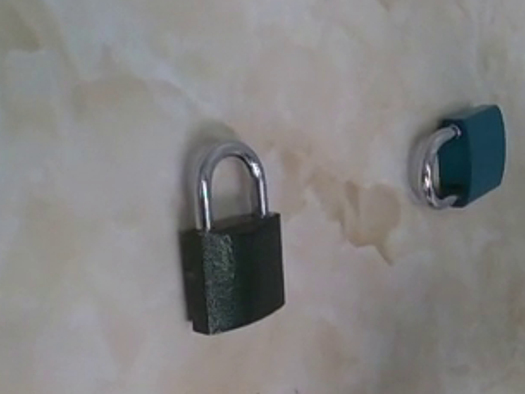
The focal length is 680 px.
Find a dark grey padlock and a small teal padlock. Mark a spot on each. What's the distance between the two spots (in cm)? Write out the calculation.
Dark grey padlock: at (231, 255), depth ≈ 18.1 cm
Small teal padlock: at (457, 164), depth ≈ 27.7 cm
Offset across the image ≈ 9.7 cm
Depth offset = 27.7 - 18.1 = 9.6 cm
Total distance = √(offset across the image² + depth offset²) = √(9.7² + 9.6²) = 13.6 cm
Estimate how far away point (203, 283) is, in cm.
17.9
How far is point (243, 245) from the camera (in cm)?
18.4
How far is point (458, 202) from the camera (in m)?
0.28
